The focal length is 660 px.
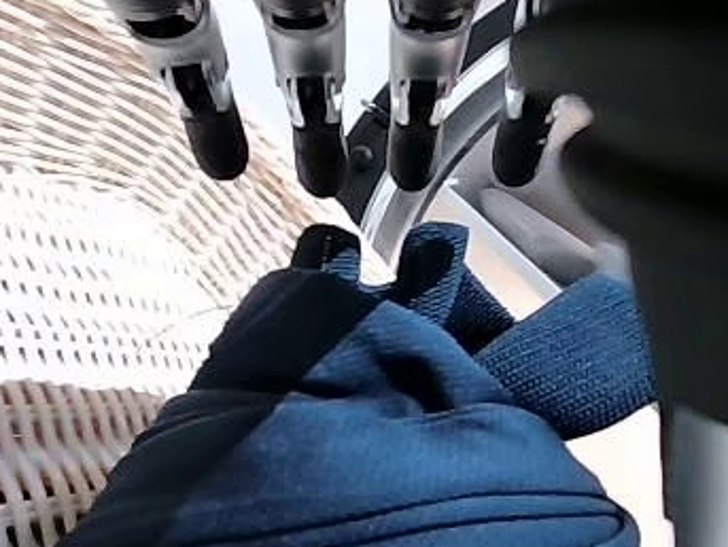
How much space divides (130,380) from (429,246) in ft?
0.343

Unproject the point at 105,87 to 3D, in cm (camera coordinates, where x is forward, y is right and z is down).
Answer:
(25.9, -9.8, -6.9)

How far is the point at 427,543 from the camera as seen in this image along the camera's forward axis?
116mm

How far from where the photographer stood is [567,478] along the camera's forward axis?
0.450ft

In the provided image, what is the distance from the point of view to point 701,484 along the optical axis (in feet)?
0.244

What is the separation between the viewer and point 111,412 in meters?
0.192

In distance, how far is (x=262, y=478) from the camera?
11.7 cm

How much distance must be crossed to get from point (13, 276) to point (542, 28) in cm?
19.2

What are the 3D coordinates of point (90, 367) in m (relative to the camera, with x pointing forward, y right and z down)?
(0.199, -0.085, 0.029)

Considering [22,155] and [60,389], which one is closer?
[60,389]

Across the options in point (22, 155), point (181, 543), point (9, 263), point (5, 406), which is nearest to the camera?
point (181, 543)

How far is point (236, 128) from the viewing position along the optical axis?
0.145 metres

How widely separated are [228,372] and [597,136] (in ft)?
0.324

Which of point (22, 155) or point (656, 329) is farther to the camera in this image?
point (22, 155)

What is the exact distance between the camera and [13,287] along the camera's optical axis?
204mm

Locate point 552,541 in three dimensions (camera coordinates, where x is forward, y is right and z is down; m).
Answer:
(0.125, 0.037, 0.052)

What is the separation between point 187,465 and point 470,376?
0.064m

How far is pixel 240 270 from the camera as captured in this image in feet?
0.886

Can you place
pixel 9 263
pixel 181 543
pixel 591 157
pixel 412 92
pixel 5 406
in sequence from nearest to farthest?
pixel 591 157
pixel 181 543
pixel 412 92
pixel 5 406
pixel 9 263

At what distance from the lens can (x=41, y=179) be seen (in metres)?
0.254

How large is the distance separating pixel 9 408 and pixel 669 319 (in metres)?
0.164

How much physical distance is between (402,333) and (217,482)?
0.166 ft
